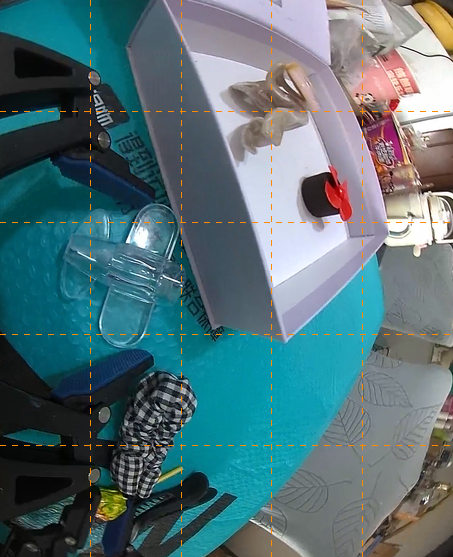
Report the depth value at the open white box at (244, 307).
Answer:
113 millimeters
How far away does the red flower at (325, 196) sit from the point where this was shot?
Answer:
177 millimeters
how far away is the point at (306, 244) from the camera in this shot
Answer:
201 millimeters
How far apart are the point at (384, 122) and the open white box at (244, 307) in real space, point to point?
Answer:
405 millimeters
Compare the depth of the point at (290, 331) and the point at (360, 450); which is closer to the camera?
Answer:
The point at (290, 331)
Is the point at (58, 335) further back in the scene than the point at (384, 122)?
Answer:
No
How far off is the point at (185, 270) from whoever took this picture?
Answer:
130 millimeters
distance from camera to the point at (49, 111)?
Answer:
76 millimeters
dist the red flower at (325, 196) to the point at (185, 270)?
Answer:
135 millimeters
